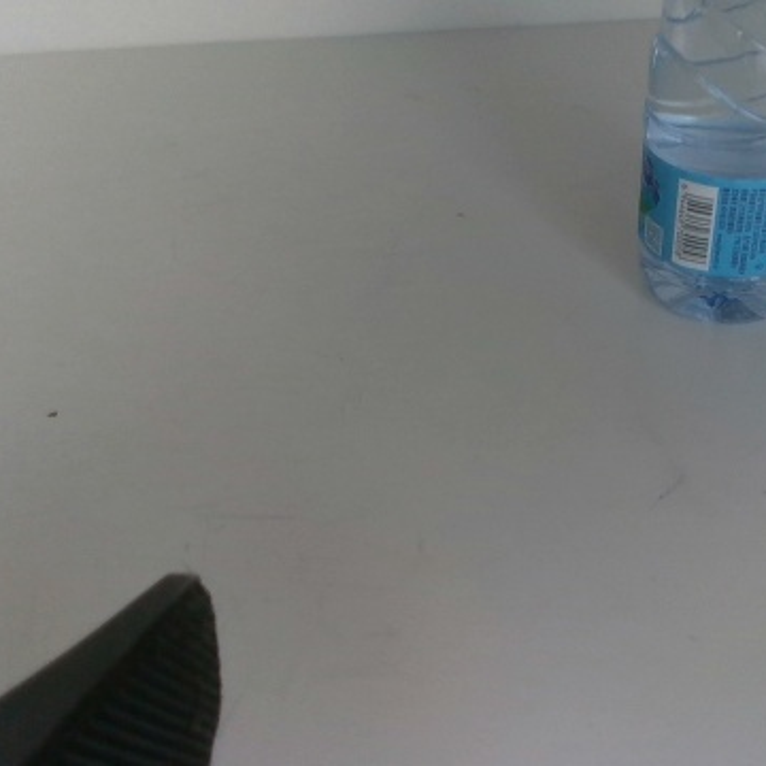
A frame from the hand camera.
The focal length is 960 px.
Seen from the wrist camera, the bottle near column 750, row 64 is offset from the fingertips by 3 inches to the right.
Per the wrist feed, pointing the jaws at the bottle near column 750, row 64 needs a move up.
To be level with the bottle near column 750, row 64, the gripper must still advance 8 inches.
